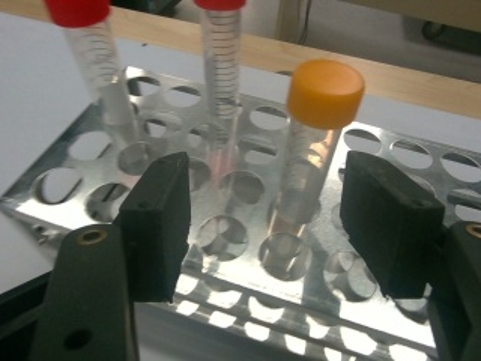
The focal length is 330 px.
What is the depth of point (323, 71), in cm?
9.3
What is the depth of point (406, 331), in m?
0.10
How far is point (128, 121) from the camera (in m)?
0.15
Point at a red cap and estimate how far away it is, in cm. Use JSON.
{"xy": [78, 18], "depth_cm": 11.1}
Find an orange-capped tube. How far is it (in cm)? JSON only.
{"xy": [326, 91], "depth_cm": 8.6}
